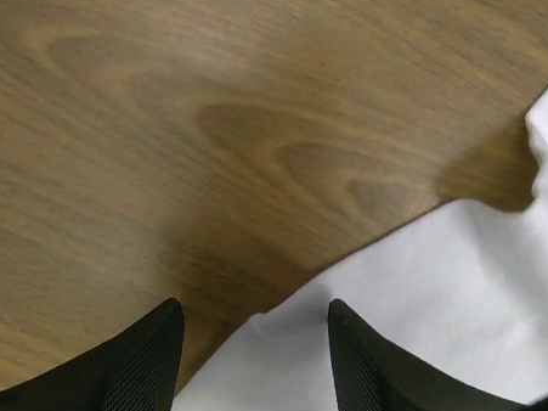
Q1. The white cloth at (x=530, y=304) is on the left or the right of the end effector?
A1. Looks like right.

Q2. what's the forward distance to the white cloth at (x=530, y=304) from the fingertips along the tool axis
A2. 0.5cm more.

